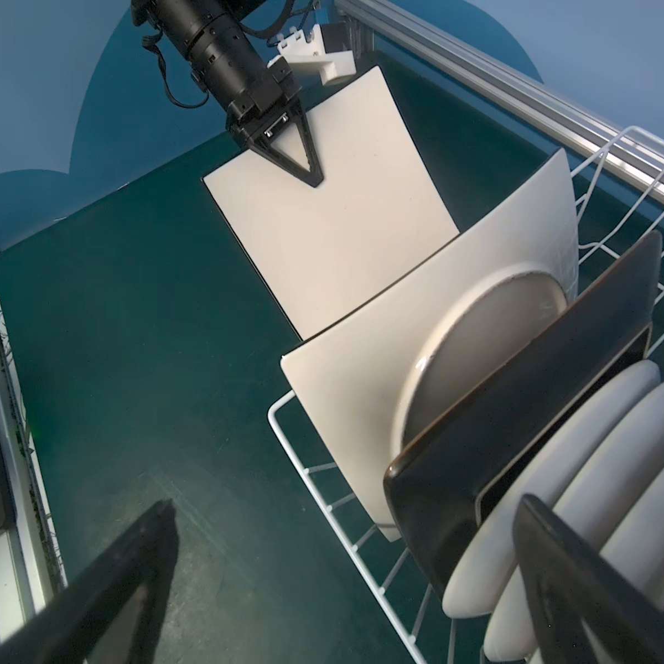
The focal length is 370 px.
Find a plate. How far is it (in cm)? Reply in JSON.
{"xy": [487, 563], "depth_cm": 18.4}
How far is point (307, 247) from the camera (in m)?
0.385
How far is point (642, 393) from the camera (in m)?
0.195
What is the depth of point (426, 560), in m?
0.195
